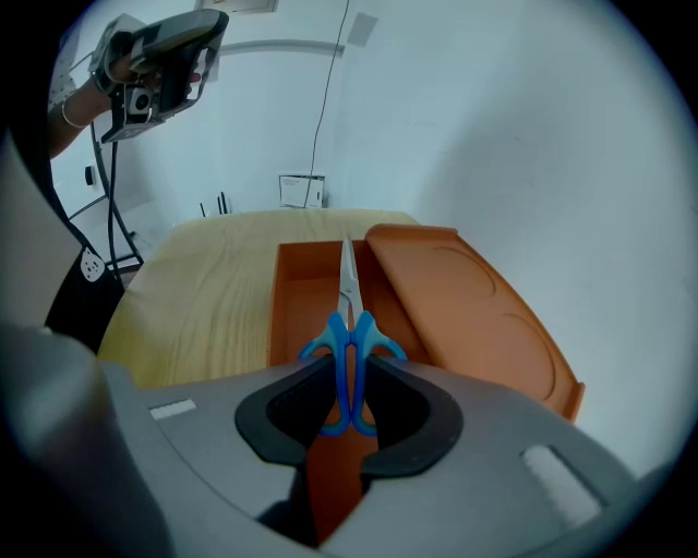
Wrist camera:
From where this photo was taken, how far away is the point at [235, 300], in inches? No need to be exact. Don't use digits.
Answer: Seven inches.
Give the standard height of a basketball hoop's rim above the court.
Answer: A standard basketball rim is 10 feet, or about 3.05 metres, above the court.
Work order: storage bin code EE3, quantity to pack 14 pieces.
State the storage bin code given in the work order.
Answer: The storage bin code is EE3.
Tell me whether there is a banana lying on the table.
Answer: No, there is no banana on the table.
is the scissors @ [347, 286] more distant from the lens than the point at [381, 233]
Yes or no?
Answer: No.
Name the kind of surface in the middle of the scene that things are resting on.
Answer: A light wooden tabletop.
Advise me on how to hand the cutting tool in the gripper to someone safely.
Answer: Keep the blades closed and offer it handle first.
